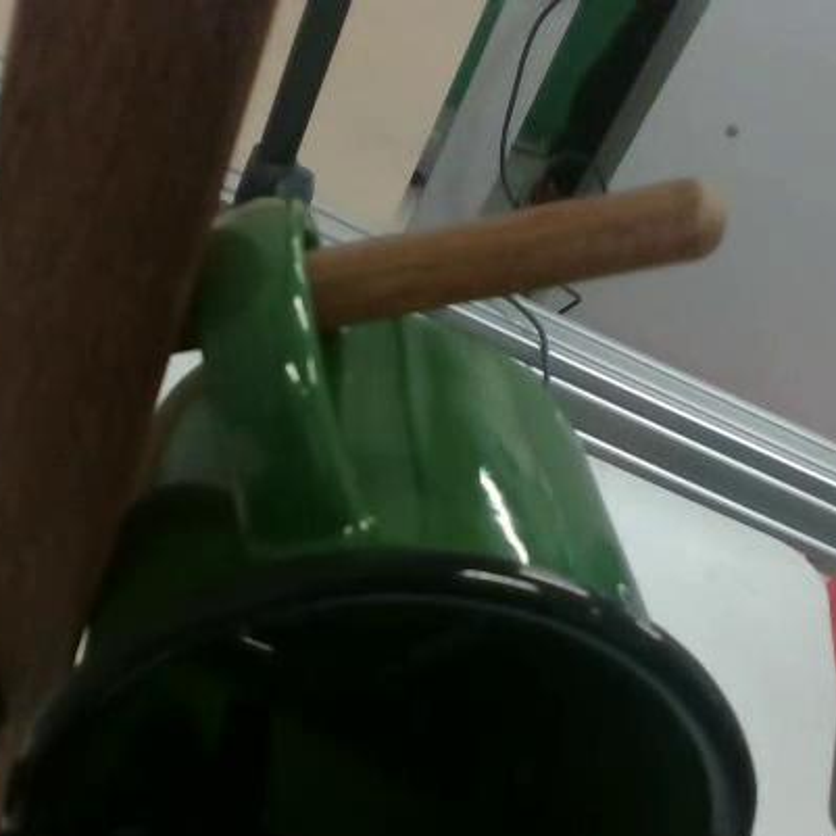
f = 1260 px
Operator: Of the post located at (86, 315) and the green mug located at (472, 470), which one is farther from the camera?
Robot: the green mug
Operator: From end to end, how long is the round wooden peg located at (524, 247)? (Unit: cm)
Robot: 4.2 cm
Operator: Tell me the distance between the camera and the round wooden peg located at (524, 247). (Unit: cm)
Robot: 12.8 cm
